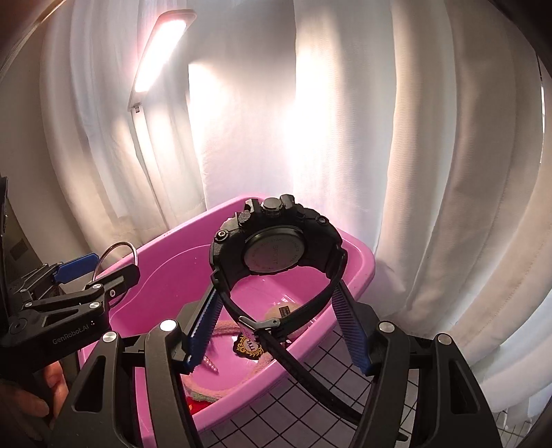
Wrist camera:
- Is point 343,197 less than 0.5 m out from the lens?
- yes
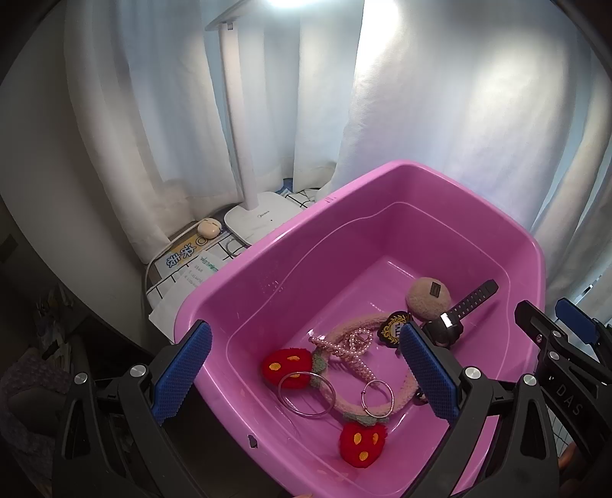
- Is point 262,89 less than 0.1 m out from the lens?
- no
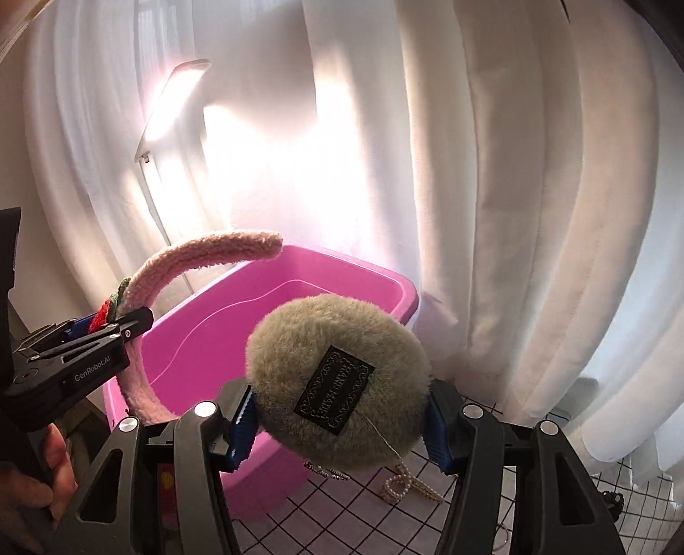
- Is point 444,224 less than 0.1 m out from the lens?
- no
